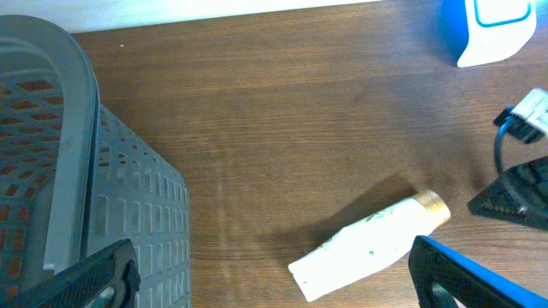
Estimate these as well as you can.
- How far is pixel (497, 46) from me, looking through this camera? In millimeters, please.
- 398 millimeters
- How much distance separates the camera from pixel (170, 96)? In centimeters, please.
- 47.8 centimeters
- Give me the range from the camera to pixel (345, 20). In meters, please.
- 0.480 meters
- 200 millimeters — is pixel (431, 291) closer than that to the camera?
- yes
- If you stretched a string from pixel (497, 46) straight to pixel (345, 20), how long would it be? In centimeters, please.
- 22.9 centimeters
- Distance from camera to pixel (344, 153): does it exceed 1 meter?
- no
